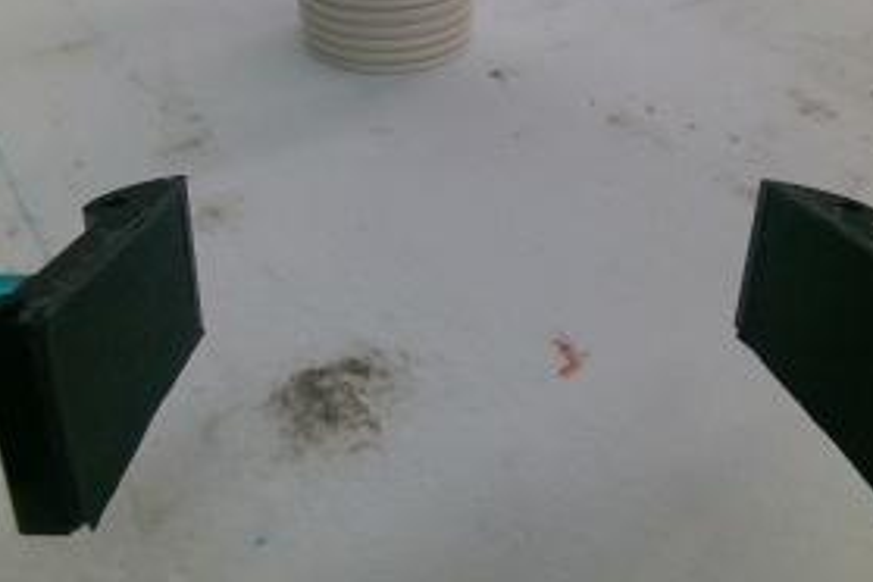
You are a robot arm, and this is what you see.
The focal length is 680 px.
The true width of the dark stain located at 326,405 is 2.8cm.
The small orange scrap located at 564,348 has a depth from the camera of 16.2cm.
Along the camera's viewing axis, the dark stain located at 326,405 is 14.9cm out.
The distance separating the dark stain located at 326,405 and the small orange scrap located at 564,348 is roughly 5.8cm.
